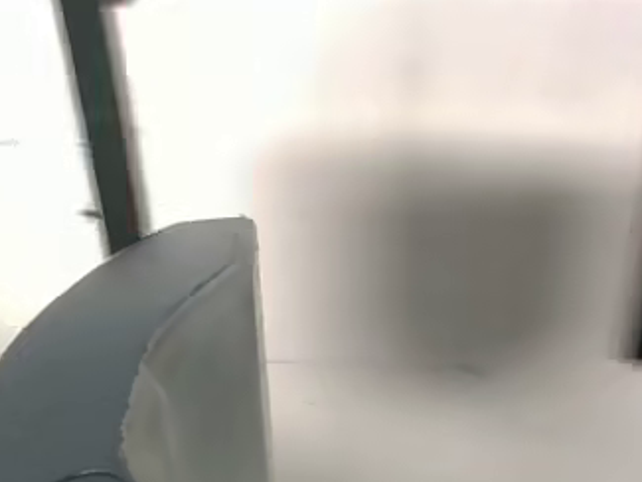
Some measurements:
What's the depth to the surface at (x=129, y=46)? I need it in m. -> About 0.25 m.
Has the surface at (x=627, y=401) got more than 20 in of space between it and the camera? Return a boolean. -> False
